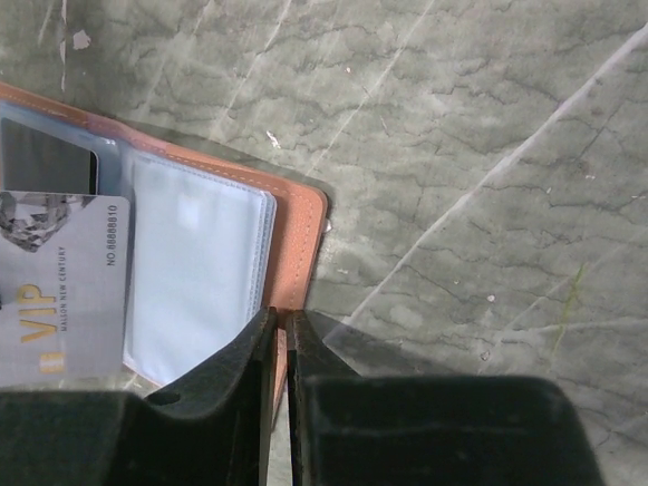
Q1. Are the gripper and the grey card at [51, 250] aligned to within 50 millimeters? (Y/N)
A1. N

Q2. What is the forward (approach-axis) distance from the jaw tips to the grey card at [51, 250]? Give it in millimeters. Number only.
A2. 19

